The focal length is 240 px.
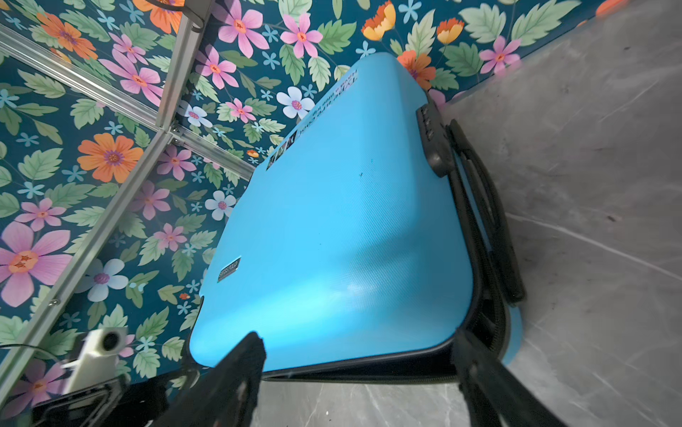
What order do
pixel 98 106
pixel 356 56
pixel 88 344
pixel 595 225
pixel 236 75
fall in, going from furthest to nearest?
pixel 98 106 → pixel 236 75 → pixel 356 56 → pixel 88 344 → pixel 595 225

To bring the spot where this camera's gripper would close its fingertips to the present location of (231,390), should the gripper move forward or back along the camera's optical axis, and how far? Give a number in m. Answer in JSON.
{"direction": "back", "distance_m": 0.023}

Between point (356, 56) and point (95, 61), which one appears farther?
point (95, 61)

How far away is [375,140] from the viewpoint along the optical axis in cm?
19.1

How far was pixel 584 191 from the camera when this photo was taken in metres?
0.25

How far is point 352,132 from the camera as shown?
214 mm

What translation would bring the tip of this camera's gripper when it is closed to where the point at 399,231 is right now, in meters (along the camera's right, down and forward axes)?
(0.029, -0.036, 0.053)

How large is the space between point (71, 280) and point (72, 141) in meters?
0.29

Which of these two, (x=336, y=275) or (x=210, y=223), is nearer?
(x=336, y=275)

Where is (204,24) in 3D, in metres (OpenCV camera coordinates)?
(-0.247, -0.284, 0.396)

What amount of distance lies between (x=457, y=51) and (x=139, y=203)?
79.1cm

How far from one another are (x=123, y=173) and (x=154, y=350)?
1.369ft

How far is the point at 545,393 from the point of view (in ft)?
0.69

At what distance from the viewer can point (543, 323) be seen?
9.08 inches

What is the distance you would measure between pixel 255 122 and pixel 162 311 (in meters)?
0.51

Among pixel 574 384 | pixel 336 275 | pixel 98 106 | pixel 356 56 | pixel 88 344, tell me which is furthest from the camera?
pixel 98 106

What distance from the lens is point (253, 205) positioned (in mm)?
339

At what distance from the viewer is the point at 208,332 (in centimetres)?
25.3

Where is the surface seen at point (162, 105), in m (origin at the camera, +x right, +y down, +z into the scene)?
(-0.453, -0.223, 0.564)

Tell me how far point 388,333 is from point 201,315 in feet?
0.80

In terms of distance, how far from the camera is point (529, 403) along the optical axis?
0.200 ft

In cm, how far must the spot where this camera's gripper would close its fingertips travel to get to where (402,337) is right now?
7.3

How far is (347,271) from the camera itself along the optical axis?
149 millimetres

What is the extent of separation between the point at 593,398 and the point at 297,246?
0.26 metres

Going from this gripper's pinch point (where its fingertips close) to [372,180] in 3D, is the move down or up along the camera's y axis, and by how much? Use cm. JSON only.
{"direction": "up", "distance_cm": 6.8}

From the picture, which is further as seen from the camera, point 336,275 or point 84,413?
point 84,413

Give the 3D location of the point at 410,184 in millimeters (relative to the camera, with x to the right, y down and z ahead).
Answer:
(38, -14, 162)
